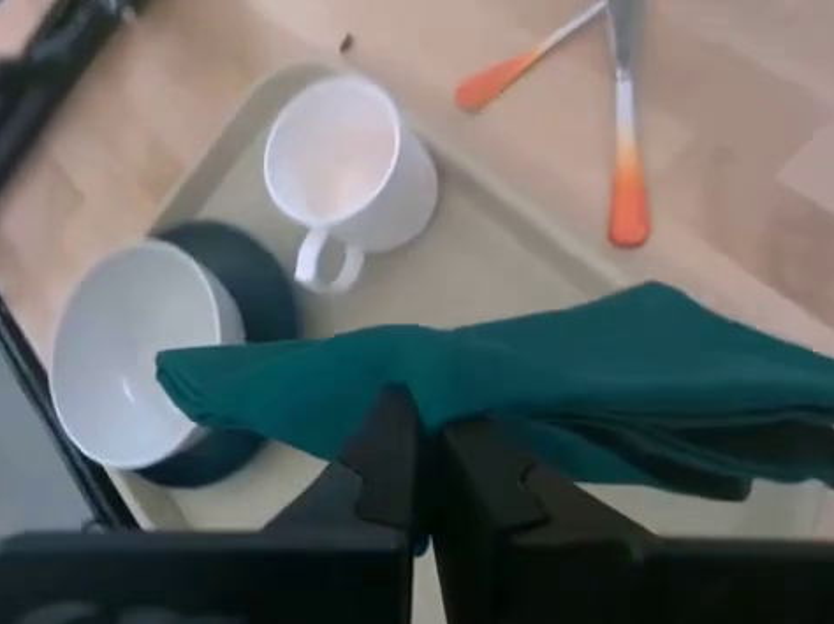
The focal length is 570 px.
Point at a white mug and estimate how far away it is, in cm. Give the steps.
Pixel: (349, 164)
Edges: (286, 106), (386, 251)
Span in the image = √((386 - 286)² + (251 - 106)²) = 176 px
Real span ≈ 10.7 cm
Distance from the camera = focal length × real span / span in the image = 570 × 10.7 / 176 = 34.7 cm
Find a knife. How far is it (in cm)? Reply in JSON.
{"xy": [630, 222], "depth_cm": 33.0}
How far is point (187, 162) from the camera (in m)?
0.492
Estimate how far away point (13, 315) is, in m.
0.560
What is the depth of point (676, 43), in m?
0.338
